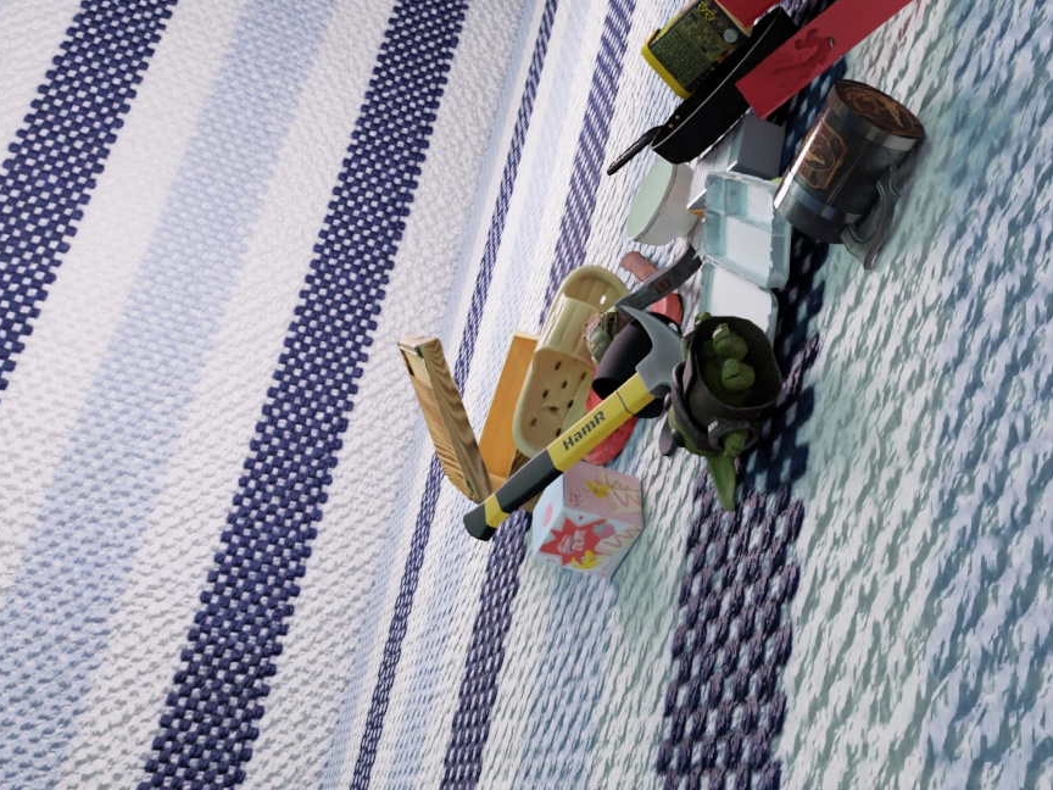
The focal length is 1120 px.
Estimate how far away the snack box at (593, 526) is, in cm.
122.4
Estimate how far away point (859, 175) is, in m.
0.852
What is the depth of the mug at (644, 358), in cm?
121.5
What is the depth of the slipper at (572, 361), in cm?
141.0
